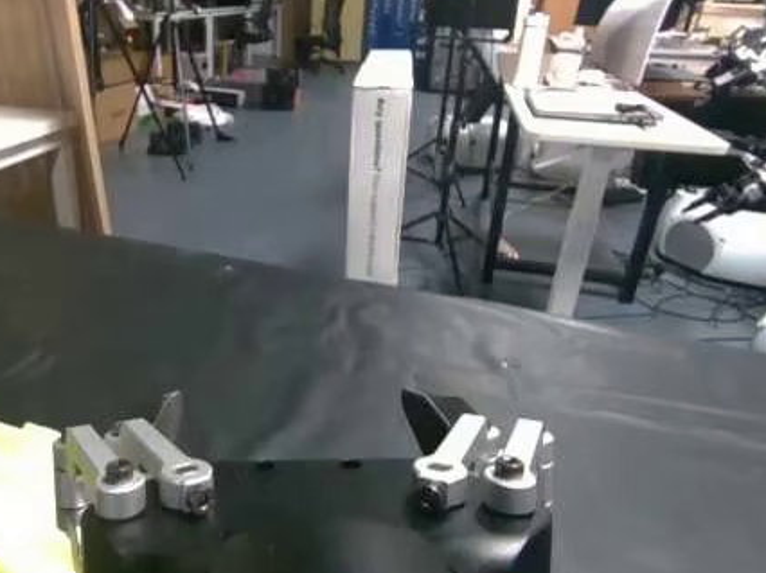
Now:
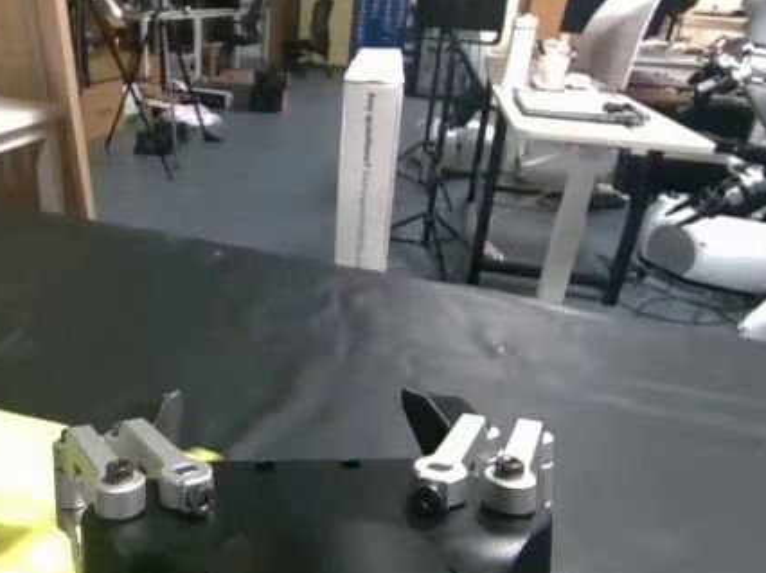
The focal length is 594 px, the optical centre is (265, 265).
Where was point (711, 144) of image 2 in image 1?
[725, 144]
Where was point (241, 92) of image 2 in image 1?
[254, 90]
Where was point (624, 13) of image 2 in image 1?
[639, 7]
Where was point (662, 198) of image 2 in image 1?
[680, 193]
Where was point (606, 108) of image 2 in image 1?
[618, 108]
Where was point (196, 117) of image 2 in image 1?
[209, 117]
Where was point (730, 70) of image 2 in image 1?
[749, 63]
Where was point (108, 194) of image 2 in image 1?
[122, 198]
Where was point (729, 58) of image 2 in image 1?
[747, 50]
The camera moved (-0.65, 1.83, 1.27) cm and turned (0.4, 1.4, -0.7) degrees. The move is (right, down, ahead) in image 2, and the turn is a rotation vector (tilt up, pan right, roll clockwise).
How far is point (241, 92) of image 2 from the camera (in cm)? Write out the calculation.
Match in image 1: (254, 90)
Lens distortion: small
Without the rotation = (254, 90) rotated by (-0.4, -1.4, 0.7) degrees = (242, 94)
Shift in y = 94 − 92 = 2 px, too small to triangulate
Estimated depth ≈ 524.7 cm
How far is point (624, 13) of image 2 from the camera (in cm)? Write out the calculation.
Match in image 1: (639, 7)
Lens distortion: small
Without the rotation = (639, 7) rotated by (-0.4, -1.4, 0.7) degrees = (621, 20)
Shift in y = 20 − 13 = 7 px, too small to triangulate
Estimated depth ≈ 201.3 cm
